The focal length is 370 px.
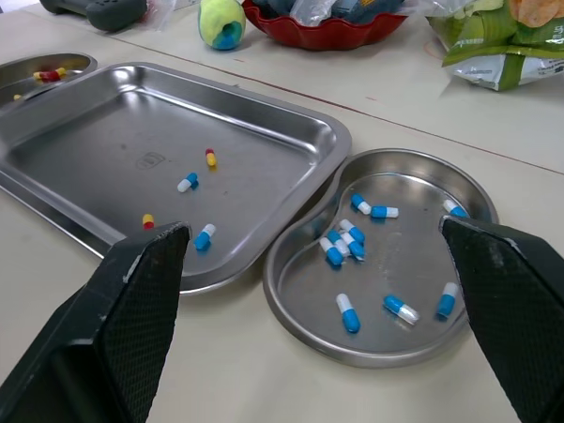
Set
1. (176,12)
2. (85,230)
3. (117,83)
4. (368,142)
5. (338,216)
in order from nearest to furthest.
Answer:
1. (85,230)
2. (338,216)
3. (368,142)
4. (117,83)
5. (176,12)

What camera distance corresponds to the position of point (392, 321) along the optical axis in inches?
7.99

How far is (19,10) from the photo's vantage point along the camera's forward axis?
2.200ft

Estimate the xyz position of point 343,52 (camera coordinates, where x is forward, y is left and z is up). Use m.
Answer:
(0.477, -0.081, 0.208)

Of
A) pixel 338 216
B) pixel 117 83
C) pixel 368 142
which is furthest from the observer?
pixel 117 83

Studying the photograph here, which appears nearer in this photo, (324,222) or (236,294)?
(236,294)

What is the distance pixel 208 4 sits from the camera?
454 millimetres

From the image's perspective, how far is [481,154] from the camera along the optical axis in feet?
1.020

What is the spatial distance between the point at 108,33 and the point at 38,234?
0.436 metres

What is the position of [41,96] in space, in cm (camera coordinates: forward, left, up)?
(37.2, 24.7, 11.9)

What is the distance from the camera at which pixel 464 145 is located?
32.0 cm

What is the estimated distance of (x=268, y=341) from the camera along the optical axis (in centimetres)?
19.6

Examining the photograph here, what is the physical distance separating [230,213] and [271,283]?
0.291ft

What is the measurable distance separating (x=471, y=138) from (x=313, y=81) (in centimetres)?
18.2

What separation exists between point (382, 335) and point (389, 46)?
421mm

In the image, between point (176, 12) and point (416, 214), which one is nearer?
point (416, 214)

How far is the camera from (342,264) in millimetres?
234

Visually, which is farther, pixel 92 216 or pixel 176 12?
pixel 176 12

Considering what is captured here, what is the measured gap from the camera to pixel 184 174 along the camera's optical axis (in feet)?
1.009

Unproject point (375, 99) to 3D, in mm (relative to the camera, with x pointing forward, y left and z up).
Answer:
(383, -98, 117)

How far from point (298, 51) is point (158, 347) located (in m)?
0.475

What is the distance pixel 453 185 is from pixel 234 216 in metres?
0.162

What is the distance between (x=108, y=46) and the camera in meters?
0.520
